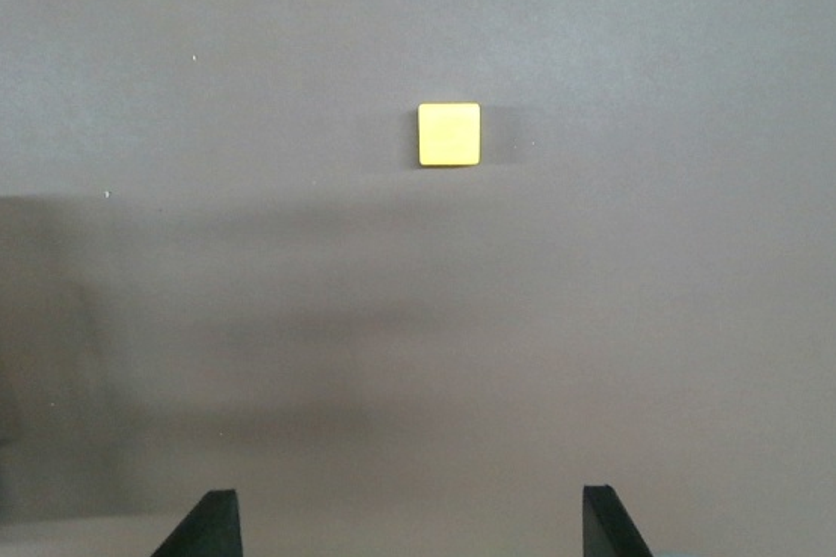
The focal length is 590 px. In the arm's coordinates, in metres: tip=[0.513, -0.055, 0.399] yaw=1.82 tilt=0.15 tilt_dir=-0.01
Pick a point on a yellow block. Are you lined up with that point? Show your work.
Yellow block: pixel (448, 124)
Where the gripper would land: (450, 237)
Error right in the picture ≈ 0.001 m
Error up in the picture ≈ 0.104 m
Picture right, in the arm's axes = (cos(yaw), sin(yaw)) = (cos(1.82), sin(1.82)) = (-0.247, 0.969)
Picture up, in the arm's axes = (-sin(yaw), cos(yaw)) = (-0.969, -0.247)
Move = error right · picture right + error up · picture up = 0.001 · (-0.247, 0.969) + 0.104 · (-0.969, -0.247) = (-0.101, -0.025) m
Target = tip + move = (0.513, -0.055) + (-0.101, -0.025) = (0.412, -0.080) m
Distance to move = √((-0.101)² + (-0.025)²) = 0.104 m
Lined up (within 0.02 m)? 0.104 ≥ 0.02, so no
